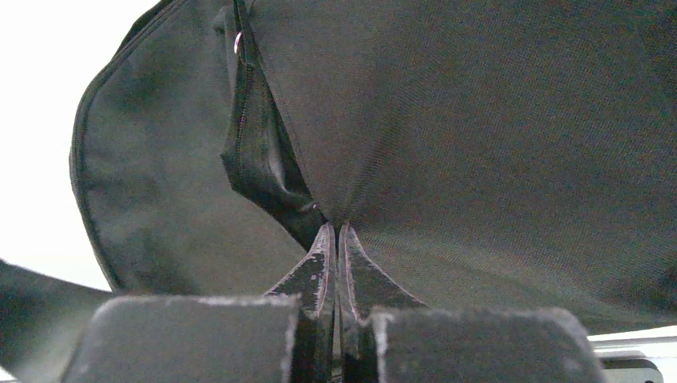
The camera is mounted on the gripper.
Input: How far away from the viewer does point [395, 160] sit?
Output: about 20.4 cm
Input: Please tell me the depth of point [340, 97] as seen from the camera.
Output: about 20.4 cm
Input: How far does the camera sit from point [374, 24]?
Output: about 19.1 cm
